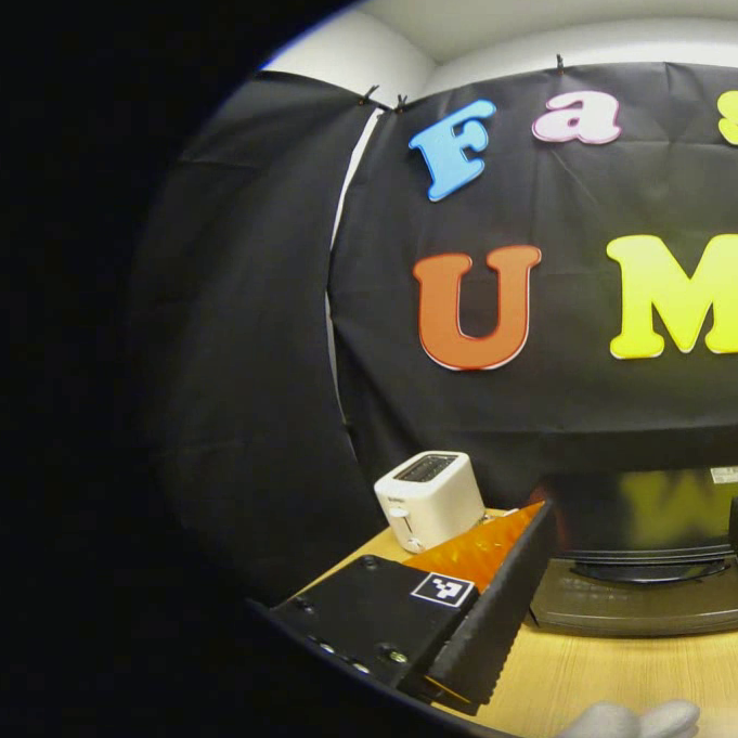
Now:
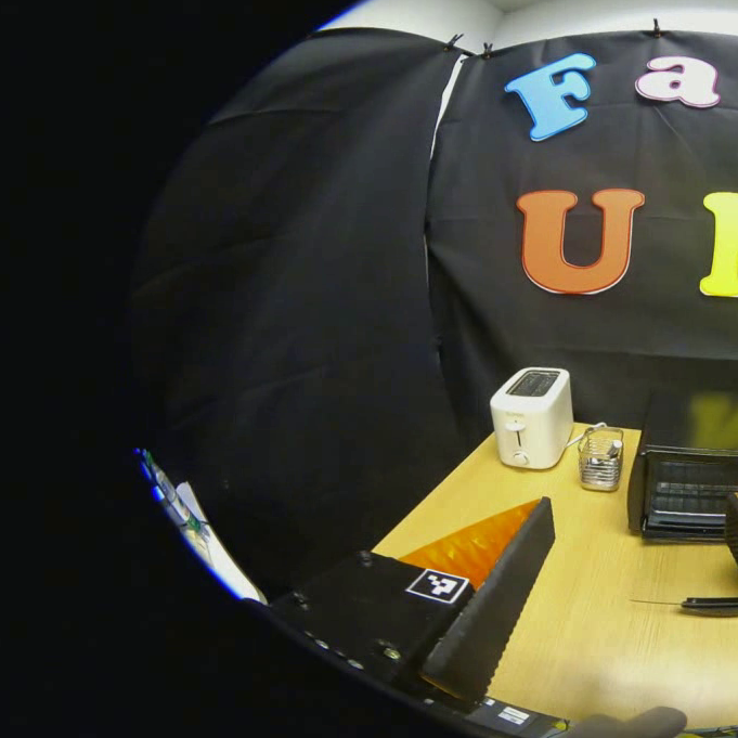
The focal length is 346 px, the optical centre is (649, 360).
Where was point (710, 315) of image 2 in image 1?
[627, 381]
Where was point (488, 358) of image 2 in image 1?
[398, 441]
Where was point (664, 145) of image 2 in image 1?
[562, 192]
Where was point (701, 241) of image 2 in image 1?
[608, 295]
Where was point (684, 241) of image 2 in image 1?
[588, 298]
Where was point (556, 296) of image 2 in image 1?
[456, 373]
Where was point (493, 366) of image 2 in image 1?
[404, 450]
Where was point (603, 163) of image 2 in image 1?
[498, 219]
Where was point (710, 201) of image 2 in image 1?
[614, 248]
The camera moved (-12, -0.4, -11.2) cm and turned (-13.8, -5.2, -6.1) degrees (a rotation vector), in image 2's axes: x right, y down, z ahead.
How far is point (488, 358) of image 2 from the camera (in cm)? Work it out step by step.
Match in image 1: (398, 441)
Lens distortion: too large to triangulate
Depth ~ 82.0 cm
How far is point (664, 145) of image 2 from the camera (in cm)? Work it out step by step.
Match in image 1: (562, 192)
Lens distortion: too large to triangulate
Depth ~ 66.6 cm
